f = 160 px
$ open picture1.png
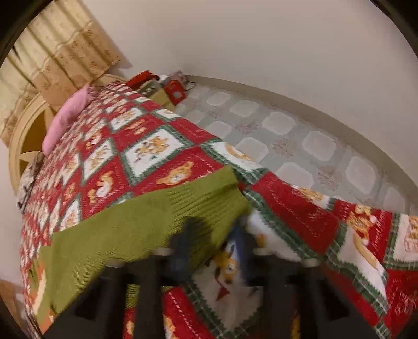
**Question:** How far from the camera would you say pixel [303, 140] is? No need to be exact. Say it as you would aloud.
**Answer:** Seventy-nine centimetres.

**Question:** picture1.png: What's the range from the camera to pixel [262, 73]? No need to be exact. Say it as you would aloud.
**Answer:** Eighty-seven centimetres.

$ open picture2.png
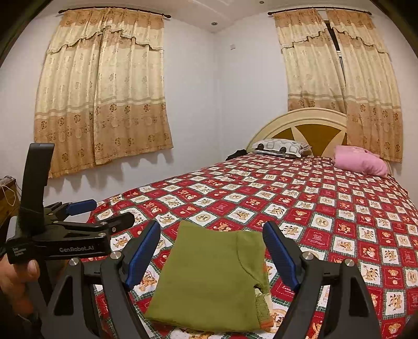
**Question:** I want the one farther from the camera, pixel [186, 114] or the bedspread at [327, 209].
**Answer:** Pixel [186, 114].

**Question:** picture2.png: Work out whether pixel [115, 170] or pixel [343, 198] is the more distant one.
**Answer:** Pixel [115, 170].

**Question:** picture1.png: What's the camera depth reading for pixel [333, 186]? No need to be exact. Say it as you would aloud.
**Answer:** Sixty-one centimetres.

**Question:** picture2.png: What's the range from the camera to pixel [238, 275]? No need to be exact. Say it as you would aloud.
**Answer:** Twenty-five centimetres.

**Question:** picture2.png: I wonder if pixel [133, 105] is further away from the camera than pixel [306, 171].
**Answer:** Yep.

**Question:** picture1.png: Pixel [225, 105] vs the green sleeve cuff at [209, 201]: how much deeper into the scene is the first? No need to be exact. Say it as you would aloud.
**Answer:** One hundred two centimetres.

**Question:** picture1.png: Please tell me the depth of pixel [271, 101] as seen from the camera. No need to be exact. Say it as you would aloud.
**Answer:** One hundred centimetres.

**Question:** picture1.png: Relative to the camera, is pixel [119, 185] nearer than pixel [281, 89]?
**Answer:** Yep.

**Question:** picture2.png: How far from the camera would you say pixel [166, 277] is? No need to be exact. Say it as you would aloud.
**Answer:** Twenty-five centimetres.

